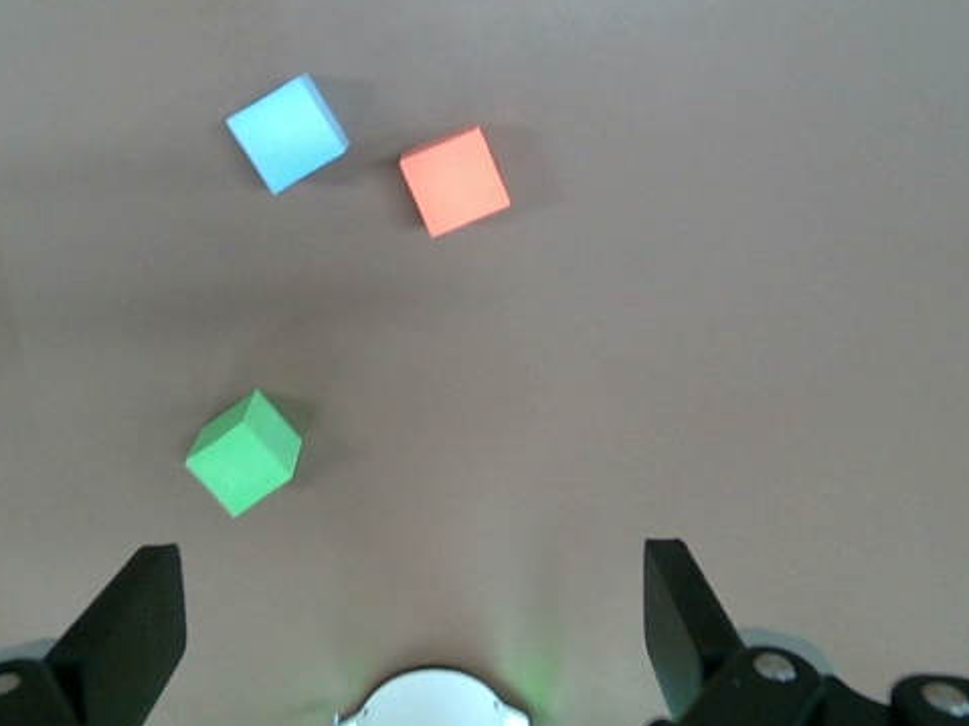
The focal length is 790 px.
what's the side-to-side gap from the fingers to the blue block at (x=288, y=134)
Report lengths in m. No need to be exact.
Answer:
0.11 left
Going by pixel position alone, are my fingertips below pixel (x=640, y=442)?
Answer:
yes
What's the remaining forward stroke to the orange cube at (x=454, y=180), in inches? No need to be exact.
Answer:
16
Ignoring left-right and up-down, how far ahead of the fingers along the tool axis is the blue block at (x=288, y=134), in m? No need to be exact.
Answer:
0.40
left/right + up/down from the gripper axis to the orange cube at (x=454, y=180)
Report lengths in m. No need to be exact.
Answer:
0.01 right / 0.08 up
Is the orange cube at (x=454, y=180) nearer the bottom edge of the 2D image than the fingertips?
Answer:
no
